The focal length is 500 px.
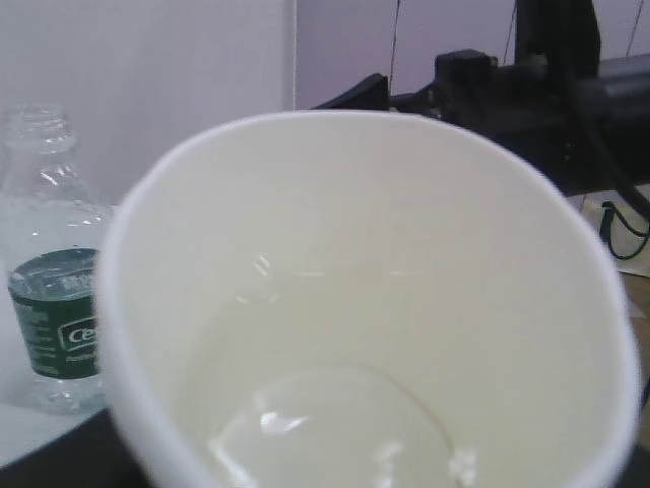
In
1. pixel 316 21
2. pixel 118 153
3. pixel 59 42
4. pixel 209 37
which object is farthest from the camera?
pixel 316 21

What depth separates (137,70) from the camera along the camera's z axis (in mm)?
735

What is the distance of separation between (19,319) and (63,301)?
0.030m

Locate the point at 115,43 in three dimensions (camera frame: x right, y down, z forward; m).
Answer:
(-0.283, -0.248, 0.680)

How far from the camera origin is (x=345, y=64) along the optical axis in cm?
148.4

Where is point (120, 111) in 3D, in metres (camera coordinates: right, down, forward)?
(-0.293, -0.166, 0.719)

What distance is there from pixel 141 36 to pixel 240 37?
320mm

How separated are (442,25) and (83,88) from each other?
1080mm

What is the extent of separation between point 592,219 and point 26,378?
2040 millimetres

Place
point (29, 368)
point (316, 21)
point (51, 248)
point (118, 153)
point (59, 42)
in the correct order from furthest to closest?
point (316, 21)
point (118, 153)
point (59, 42)
point (29, 368)
point (51, 248)

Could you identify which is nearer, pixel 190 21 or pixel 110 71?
pixel 110 71

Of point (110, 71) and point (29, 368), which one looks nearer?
point (29, 368)

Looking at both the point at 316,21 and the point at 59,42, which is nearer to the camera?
the point at 59,42

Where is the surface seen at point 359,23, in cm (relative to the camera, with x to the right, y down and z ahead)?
(9.6, -57.7, 142.6)

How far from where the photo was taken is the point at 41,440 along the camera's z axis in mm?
273

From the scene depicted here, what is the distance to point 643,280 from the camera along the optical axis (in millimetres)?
1948

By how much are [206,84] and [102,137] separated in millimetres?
286

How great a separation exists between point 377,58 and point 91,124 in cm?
99.4

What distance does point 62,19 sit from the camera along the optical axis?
23.28 inches

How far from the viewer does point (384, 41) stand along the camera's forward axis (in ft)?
4.761

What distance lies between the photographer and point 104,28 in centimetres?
65.6

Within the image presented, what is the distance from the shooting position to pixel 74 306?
0.261 m

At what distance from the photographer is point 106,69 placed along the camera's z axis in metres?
0.675
